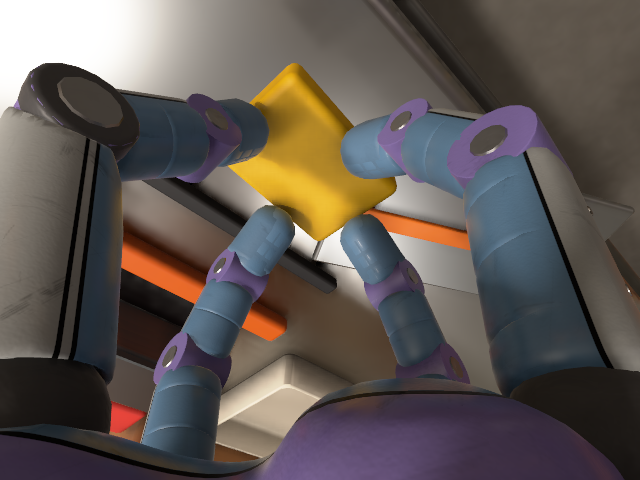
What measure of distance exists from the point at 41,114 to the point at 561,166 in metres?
0.100

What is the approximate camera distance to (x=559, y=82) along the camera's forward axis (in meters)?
1.074

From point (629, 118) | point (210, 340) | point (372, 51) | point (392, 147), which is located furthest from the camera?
point (629, 118)

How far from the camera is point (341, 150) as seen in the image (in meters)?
0.150

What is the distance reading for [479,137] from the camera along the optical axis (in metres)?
0.092

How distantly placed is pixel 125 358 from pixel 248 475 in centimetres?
34.1

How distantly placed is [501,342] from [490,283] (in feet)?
0.037

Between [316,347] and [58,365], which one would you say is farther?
[316,347]

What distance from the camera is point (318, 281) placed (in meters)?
0.338

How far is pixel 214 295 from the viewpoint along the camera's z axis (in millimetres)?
160

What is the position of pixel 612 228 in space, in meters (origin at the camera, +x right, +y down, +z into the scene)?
(0.225, -0.009, 0.303)

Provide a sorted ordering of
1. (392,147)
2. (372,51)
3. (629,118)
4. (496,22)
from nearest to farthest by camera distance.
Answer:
(392,147)
(372,51)
(496,22)
(629,118)

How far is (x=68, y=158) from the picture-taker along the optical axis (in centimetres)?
7.0

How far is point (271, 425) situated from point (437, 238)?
1.279 ft

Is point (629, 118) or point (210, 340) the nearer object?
point (210, 340)

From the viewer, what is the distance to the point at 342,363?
0.447 meters

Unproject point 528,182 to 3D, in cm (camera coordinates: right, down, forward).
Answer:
(4.0, -1.1, 7.5)

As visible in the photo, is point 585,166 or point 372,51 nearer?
point 372,51

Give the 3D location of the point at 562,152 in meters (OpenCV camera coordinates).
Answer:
(0.751, -0.271, 1.216)

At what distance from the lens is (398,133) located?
124 millimetres

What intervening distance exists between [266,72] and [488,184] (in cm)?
18.8

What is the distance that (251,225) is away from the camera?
17.0cm

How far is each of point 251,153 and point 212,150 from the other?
0.027m
